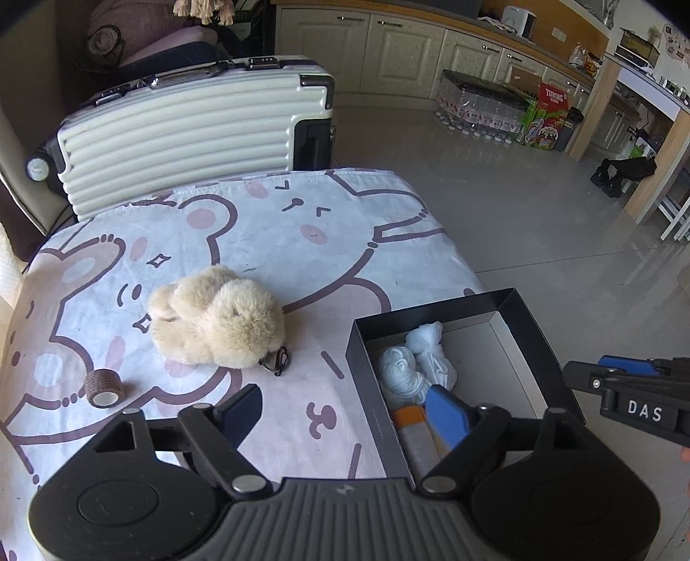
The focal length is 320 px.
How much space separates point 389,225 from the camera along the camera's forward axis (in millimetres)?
460

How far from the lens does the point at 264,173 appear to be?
0.49 m

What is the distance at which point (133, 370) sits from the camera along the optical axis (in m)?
0.29

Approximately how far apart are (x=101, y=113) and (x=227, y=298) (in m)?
0.38

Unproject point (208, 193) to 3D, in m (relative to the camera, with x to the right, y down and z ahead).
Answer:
(-0.215, -0.196, 0.453)

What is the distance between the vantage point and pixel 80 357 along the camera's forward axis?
29.1 centimetres

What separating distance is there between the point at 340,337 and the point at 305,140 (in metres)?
0.34

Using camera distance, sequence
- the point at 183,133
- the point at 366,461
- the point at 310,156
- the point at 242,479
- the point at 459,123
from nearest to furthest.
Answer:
1. the point at 242,479
2. the point at 366,461
3. the point at 183,133
4. the point at 310,156
5. the point at 459,123

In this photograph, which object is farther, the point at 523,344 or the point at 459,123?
the point at 459,123

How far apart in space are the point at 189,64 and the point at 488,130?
47.79 inches

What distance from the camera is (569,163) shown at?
1.30 metres

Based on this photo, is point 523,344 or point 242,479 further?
point 523,344

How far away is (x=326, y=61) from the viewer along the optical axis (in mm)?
967

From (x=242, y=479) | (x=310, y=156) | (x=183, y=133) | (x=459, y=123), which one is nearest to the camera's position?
(x=242, y=479)

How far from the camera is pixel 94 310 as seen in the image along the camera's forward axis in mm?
327

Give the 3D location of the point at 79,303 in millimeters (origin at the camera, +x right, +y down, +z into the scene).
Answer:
(-359, -18, 329)

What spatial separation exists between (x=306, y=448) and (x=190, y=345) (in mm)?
142

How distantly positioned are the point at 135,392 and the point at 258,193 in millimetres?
338

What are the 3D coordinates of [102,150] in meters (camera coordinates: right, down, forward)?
(-0.369, -0.253, 0.340)

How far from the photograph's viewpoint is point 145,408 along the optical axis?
273 mm

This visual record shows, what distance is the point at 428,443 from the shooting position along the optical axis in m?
0.25

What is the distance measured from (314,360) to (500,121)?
1376 millimetres
